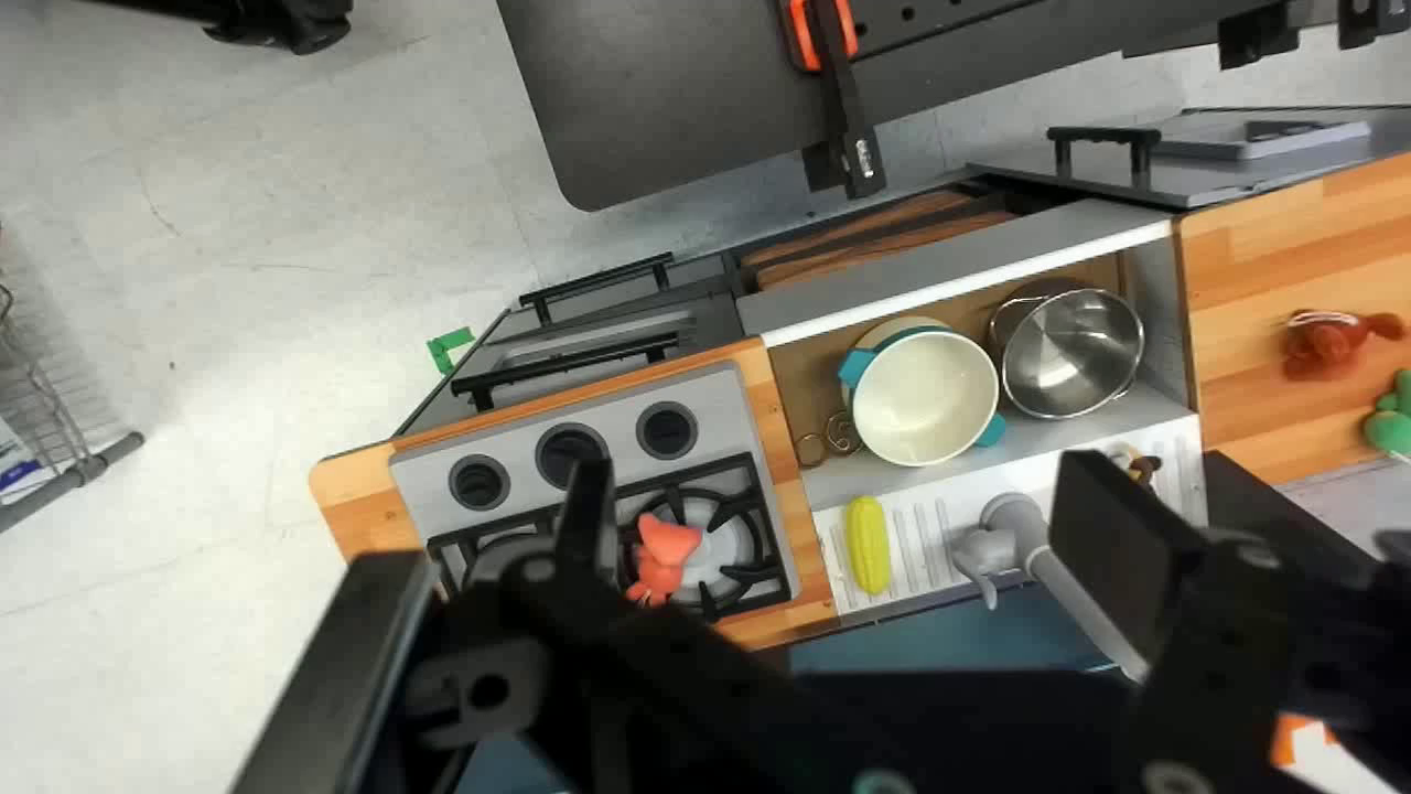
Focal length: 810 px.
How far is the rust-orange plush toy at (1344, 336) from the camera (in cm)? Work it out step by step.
Physical size ≈ 5.1 cm
Edges: (1343, 376), (1346, 313)
Apparent size = √((1346 − 1343)² + (376 − 313)²) = 63 px
Distance from the camera = focal length × physical size / apparent size = 810 × 5.1 / 63 = 65.6 cm
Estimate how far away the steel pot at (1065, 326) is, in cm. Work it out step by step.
Physical size ≈ 12.6 cm
Edges: (1049, 277), (1089, 412)
Apparent size = √((1089 − 1049)² + (412 − 277)²) = 141 px
Distance from the camera = focal length × physical size / apparent size = 810 × 12.6 / 141 = 72.4 cm
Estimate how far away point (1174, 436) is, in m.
0.678
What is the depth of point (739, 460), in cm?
64.5
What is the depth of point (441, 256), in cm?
120.3
